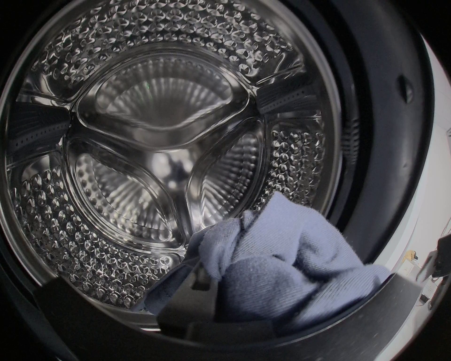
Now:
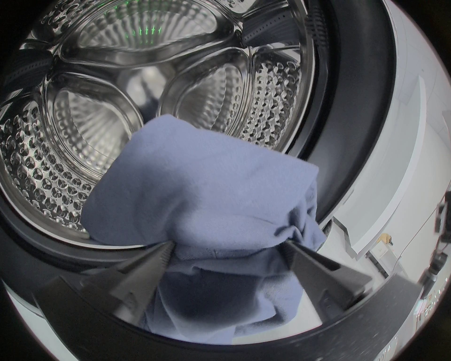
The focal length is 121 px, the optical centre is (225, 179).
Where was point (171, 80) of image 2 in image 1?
[197, 161]
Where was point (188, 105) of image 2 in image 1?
[213, 179]
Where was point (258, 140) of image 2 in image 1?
hidden
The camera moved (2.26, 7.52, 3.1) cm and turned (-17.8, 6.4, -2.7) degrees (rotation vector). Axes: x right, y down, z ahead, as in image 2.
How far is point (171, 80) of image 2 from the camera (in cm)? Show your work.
Match in image 1: (197, 161)
Lens distortion: too large to triangulate
Estimated depth ≈ 18.0 cm
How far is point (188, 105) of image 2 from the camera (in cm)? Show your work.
Match in image 1: (213, 179)
Lens distortion: too large to triangulate
Estimated depth ≈ 23.8 cm
